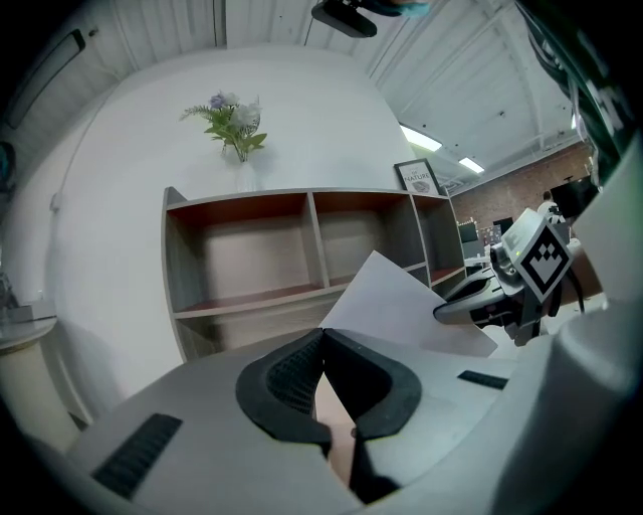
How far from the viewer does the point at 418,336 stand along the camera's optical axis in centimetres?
19.1

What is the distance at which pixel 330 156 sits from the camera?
20.02 inches

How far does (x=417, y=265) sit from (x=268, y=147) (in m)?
0.613

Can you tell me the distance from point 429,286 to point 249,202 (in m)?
0.532

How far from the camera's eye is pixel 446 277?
430mm

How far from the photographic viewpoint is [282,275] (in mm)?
416

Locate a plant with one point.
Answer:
(233, 122)

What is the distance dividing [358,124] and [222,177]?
2.132 feet

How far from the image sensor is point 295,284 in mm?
424

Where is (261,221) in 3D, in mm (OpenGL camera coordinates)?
(-175, 100, -414)

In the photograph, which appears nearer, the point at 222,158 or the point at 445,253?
the point at 222,158

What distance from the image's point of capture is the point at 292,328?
1.319ft

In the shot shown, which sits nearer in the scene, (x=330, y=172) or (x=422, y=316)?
(x=422, y=316)

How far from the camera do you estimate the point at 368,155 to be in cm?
56.6

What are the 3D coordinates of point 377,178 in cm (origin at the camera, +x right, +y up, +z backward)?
(22.3, 31.8, -56.1)

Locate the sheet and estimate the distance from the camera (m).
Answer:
(397, 303), 0.201 m

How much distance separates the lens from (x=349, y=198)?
39.4 centimetres

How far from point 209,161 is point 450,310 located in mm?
700
